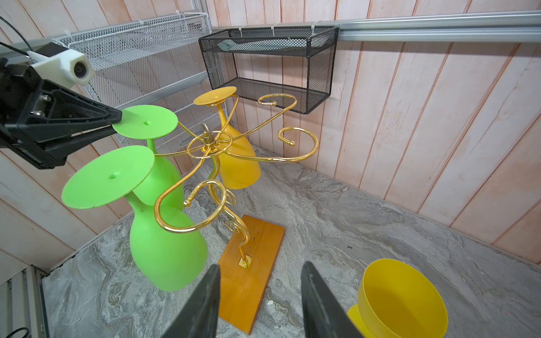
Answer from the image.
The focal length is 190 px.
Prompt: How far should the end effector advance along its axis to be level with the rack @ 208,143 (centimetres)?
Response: 15.5

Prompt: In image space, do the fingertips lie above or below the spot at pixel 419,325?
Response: above

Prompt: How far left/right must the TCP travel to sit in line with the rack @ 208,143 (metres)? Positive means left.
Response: 0.064

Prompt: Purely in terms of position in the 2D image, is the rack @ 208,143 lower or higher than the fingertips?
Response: higher

